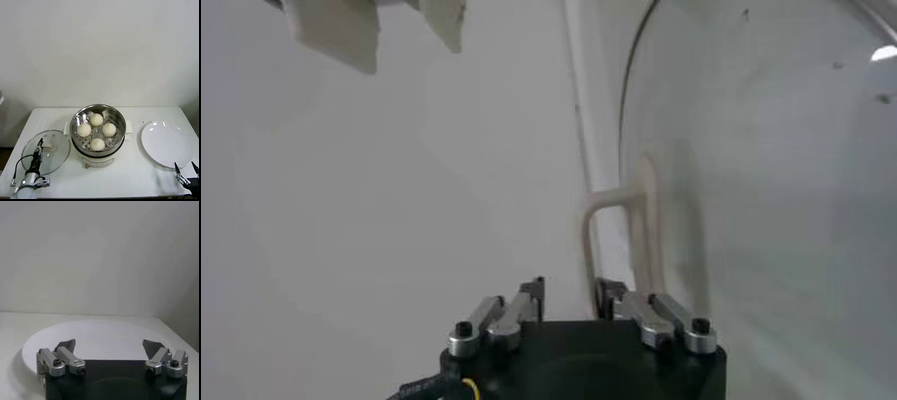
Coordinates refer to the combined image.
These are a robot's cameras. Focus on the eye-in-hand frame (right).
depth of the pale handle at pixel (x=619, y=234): 44.7 cm
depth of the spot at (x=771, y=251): 15.6 cm
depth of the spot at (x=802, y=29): 12.2 cm
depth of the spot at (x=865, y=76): 10.4 cm
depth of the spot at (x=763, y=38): 14.0 cm
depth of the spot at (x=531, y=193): 57.4 cm
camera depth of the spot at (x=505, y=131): 55.3 cm
